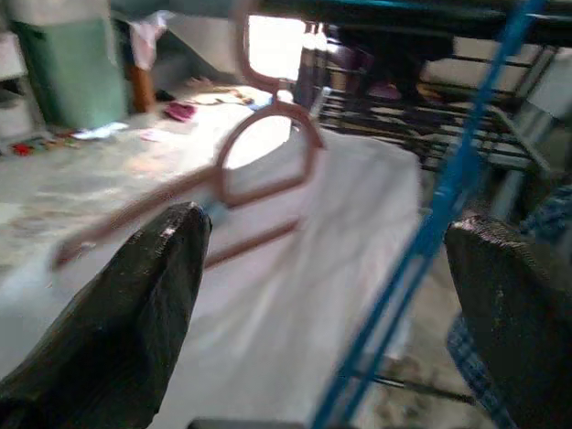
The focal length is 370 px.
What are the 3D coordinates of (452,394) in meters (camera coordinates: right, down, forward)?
(0.383, 0.415, 0.855)

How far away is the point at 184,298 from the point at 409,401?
93.4cm

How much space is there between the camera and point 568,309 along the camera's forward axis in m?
0.062

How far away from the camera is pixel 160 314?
0.068 meters

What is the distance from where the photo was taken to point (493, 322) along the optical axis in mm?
79

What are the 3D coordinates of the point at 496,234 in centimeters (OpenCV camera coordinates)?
(4.8, 0.5, 8.4)

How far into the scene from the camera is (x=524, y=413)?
0.072m

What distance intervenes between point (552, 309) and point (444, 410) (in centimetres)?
95.5

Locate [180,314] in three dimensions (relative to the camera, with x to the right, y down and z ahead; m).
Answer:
(-0.023, 0.022, 0.080)

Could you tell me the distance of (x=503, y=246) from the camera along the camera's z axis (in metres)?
0.077

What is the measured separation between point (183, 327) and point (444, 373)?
1.000 metres

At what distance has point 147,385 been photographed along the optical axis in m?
0.067

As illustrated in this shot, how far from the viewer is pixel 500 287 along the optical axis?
0.248 ft

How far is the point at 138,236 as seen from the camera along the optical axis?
0.258ft

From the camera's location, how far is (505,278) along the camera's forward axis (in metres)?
0.074
